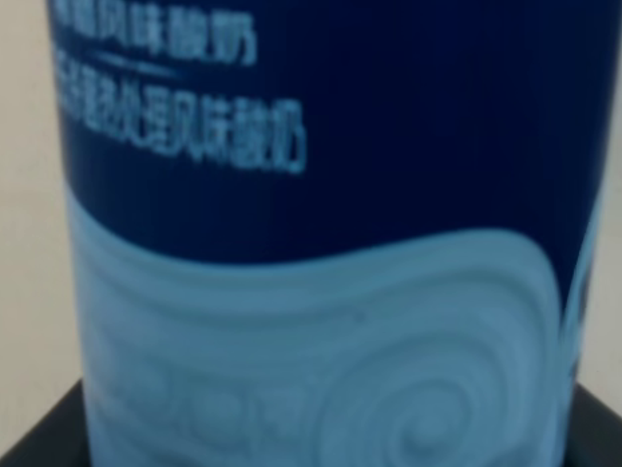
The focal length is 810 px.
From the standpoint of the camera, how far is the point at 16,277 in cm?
39.0

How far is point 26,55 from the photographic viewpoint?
44.0 centimetres

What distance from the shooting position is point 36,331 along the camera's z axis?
0.378m

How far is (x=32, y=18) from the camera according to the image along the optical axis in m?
0.449

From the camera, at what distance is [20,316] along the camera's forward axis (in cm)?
38.2

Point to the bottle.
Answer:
[327,147]

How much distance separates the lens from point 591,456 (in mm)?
81

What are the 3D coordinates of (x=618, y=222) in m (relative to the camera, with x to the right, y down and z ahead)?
(0.135, -0.005, 0.365)

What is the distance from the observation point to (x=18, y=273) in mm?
391

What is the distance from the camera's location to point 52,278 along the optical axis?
15.22 inches
